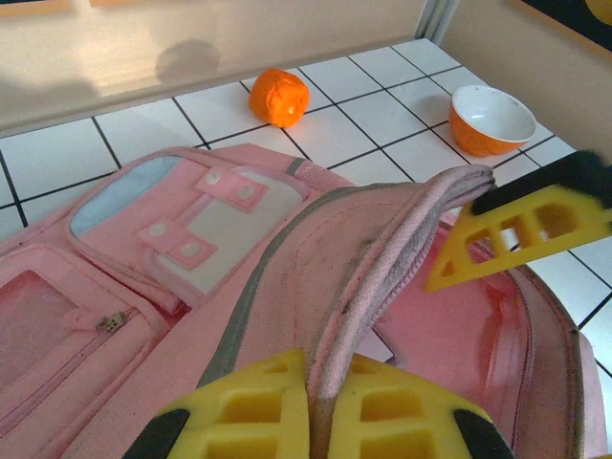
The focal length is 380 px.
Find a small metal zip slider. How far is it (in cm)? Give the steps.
Location: (111, 324)
Edge pixels: (97, 329), (127, 318)
Apparent size = sqrt((127 - 97)**2 + (329 - 318)**2) = 32 px
Real size ~ 2.4 cm
Depth = focal length * real size / apparent size = 380 * 2.4 / 32 = 28.5 cm
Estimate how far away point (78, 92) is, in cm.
45.6
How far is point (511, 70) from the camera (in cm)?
65.7
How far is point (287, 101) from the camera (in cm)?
45.3
